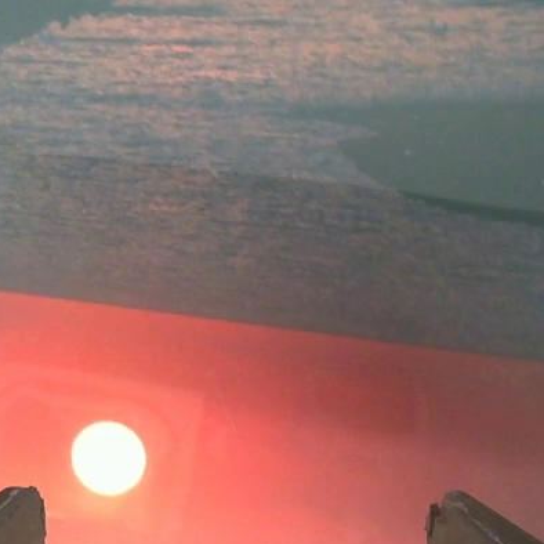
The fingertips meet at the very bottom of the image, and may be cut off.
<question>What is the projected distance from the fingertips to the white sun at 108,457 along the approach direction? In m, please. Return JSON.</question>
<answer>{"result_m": 0.070}</answer>
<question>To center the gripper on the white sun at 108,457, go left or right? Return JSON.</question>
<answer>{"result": "left"}</answer>
